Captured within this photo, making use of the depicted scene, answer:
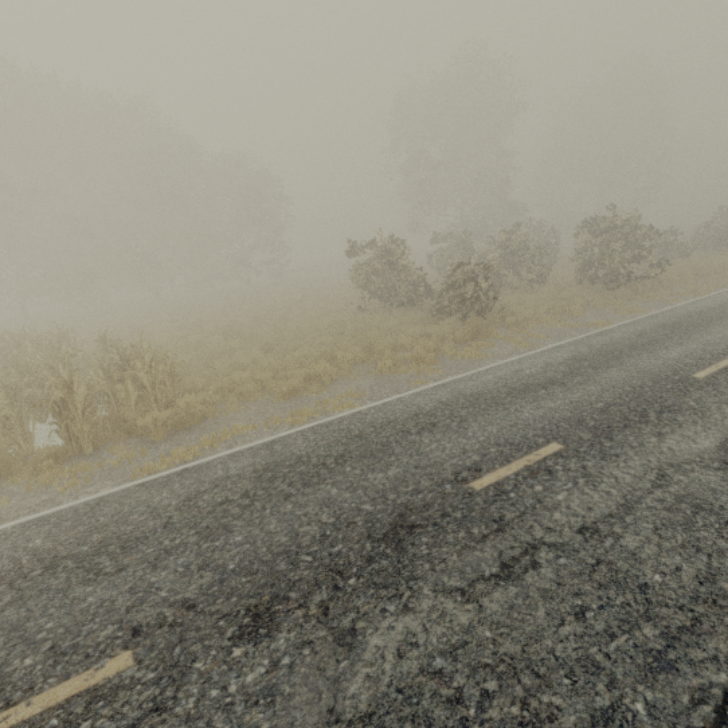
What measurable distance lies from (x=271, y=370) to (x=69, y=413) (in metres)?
5.46

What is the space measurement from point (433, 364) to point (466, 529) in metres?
7.14

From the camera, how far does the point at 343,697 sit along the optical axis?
130 inches

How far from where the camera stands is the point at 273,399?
34.3 ft

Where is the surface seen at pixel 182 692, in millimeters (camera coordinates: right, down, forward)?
(-1445, 2589, 3411)

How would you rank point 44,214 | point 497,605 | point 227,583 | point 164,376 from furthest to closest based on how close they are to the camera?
point 44,214, point 164,376, point 227,583, point 497,605

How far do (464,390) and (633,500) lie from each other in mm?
4298

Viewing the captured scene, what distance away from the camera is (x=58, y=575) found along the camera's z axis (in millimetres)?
4808

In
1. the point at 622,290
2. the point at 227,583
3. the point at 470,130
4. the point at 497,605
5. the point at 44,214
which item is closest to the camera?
the point at 497,605

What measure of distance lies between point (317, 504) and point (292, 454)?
1655 mm

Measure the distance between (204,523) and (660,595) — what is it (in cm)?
490

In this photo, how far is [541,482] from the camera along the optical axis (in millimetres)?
5715

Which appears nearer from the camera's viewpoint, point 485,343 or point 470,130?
point 485,343

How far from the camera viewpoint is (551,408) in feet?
25.7

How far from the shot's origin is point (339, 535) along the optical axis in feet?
16.5

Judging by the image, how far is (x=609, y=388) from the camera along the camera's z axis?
8.46m

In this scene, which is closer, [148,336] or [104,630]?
[104,630]

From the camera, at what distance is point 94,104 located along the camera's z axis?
102 feet

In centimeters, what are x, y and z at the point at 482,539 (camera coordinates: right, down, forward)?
(127, 189, 481)

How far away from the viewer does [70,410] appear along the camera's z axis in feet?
27.3

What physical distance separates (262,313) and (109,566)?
19.6 m

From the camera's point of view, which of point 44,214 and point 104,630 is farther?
point 44,214
